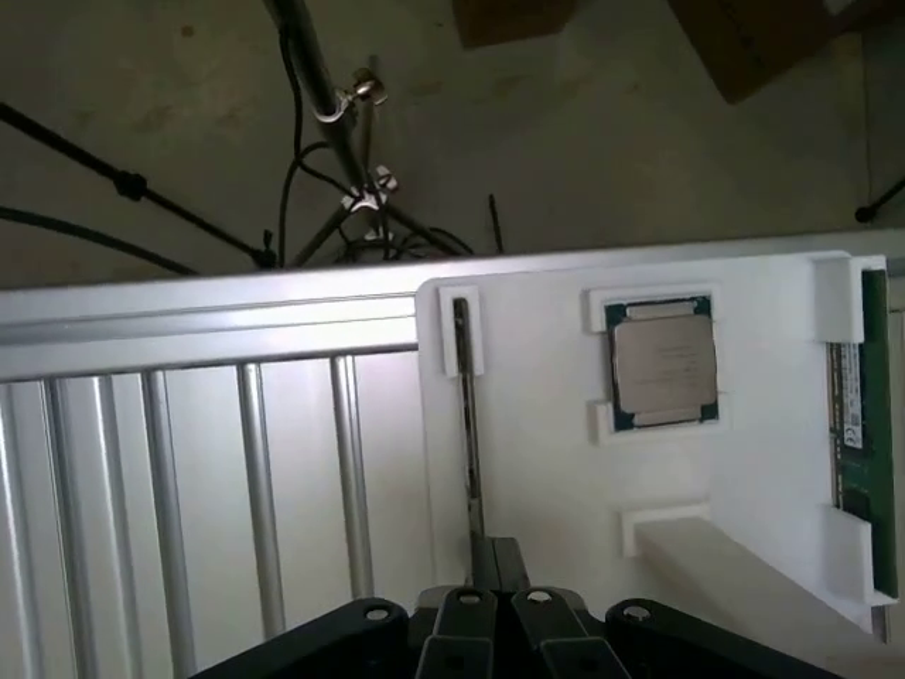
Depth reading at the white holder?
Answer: Approximately 245 mm.
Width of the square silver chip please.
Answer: Approximately 44 mm.
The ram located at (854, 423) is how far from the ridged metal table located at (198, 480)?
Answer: Approximately 279 mm.
